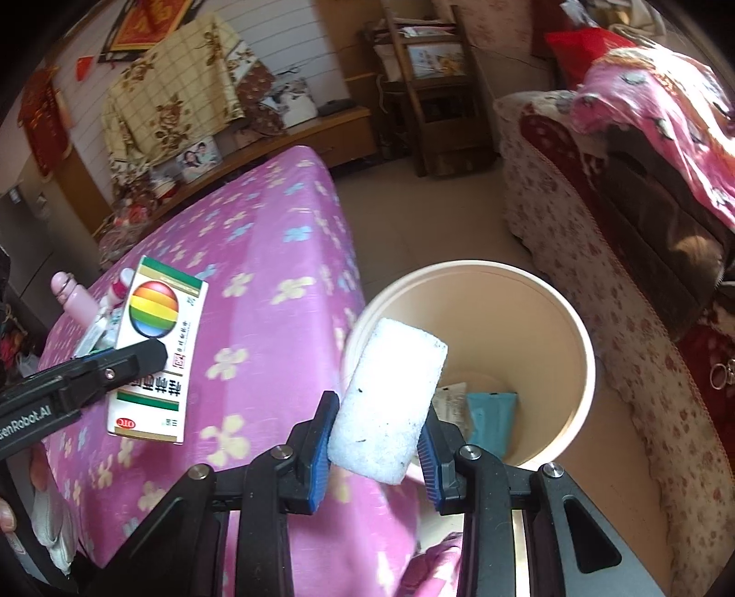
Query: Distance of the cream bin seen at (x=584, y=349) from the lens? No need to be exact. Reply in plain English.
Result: About 9 inches.
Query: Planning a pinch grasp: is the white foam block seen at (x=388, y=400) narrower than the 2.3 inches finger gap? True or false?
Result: true
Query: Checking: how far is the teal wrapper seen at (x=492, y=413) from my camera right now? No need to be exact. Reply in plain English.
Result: 17 inches or so.
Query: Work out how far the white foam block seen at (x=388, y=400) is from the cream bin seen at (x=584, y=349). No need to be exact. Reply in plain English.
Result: The distance is about 10 inches.
